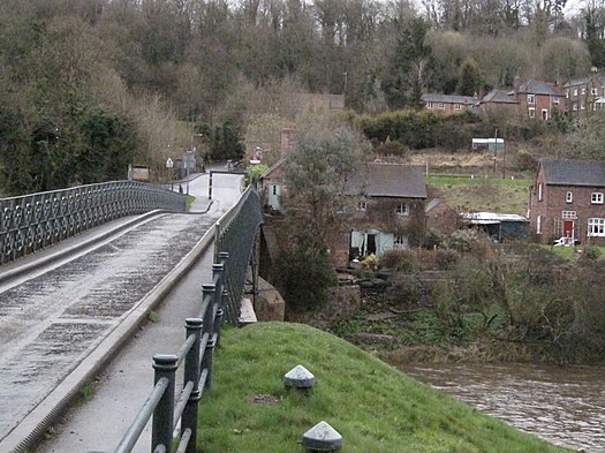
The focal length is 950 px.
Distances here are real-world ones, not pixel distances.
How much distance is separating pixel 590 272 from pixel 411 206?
483 inches

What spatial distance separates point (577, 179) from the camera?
55.2m

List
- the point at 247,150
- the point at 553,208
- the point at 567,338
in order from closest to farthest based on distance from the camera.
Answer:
the point at 567,338
the point at 553,208
the point at 247,150

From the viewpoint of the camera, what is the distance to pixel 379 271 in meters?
47.1

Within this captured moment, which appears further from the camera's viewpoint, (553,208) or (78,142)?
(553,208)

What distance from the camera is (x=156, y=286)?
50.0 feet

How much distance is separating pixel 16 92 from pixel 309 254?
1443cm

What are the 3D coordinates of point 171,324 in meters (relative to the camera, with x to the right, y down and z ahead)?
(-1.67, 1.25, 12.21)

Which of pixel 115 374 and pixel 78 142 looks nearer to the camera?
pixel 115 374

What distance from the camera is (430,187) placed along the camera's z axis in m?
62.3

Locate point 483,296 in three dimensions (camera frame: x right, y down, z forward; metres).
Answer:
(8.07, 3.14, 41.92)

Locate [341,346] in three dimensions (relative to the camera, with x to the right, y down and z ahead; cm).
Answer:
(56, 172, 1361)

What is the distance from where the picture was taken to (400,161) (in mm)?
71075

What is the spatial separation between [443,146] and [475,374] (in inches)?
1766

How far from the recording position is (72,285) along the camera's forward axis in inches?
608

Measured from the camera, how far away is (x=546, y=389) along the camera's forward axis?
104 feet

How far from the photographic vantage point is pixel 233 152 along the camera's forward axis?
7987 cm

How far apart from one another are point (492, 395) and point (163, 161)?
3173 cm

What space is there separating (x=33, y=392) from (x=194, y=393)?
257 cm

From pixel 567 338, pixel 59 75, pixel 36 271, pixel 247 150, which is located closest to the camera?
pixel 36 271

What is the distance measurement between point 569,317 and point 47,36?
90.4 ft

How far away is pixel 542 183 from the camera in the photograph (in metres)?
55.9

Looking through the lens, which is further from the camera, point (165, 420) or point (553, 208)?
point (553, 208)
